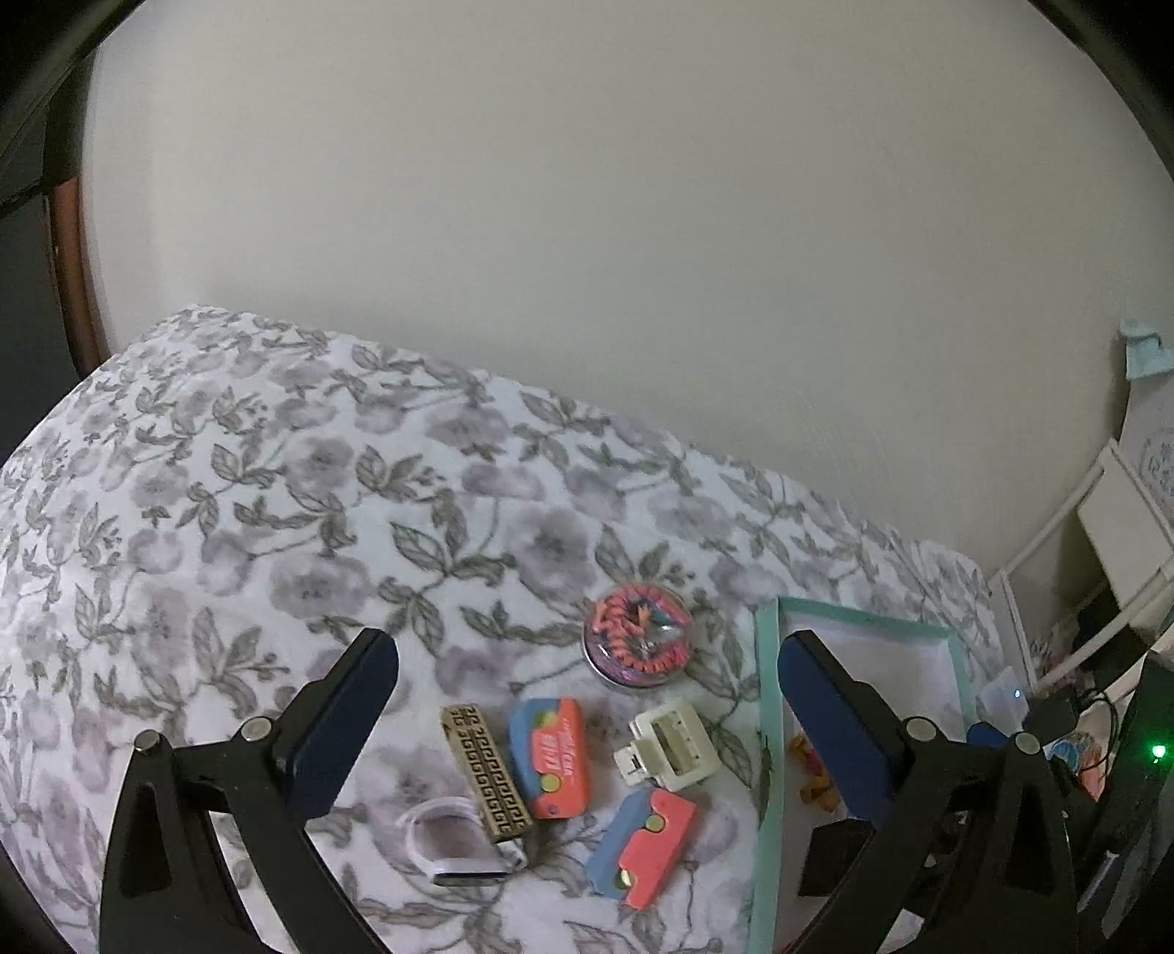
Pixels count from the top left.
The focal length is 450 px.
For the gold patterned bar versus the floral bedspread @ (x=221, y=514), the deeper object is the floral bedspread.
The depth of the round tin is 269 mm.
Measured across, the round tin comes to 69 mm.
